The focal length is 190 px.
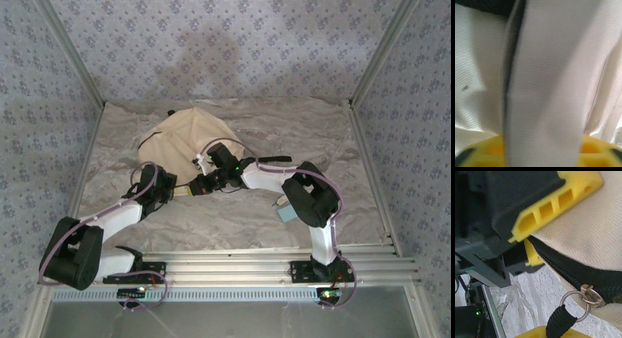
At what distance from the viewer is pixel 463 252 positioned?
0.284 ft

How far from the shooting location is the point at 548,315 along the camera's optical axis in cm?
21.3

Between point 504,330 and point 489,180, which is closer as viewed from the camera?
point 489,180

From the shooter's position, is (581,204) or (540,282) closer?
(581,204)

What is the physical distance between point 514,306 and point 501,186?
8.71 inches

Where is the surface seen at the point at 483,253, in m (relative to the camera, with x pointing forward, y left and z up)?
(0.091, 0.026, 0.001)

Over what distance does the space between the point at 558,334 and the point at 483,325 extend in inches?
11.87

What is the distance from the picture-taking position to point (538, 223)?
92 mm

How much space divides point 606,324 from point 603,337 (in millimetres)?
12

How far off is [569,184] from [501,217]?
33 millimetres

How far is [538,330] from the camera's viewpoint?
0.270 ft

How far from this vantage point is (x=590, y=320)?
0.546 feet

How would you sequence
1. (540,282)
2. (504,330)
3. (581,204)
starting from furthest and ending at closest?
(504,330)
(540,282)
(581,204)

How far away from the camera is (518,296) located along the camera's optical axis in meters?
0.27

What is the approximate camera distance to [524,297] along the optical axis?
0.26m

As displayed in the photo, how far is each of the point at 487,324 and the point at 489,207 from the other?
297 millimetres

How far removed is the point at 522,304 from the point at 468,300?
0.20 m

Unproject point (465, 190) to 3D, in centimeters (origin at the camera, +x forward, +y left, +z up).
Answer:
(9.5, 3.6, 3.2)

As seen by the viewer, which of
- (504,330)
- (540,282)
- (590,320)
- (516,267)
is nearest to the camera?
(516,267)

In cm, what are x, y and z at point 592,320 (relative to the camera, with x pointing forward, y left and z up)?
(16.5, -5.0, -6.0)

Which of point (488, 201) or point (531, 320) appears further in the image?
point (531, 320)

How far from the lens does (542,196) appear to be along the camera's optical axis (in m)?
0.08

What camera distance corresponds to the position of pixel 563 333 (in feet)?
0.24
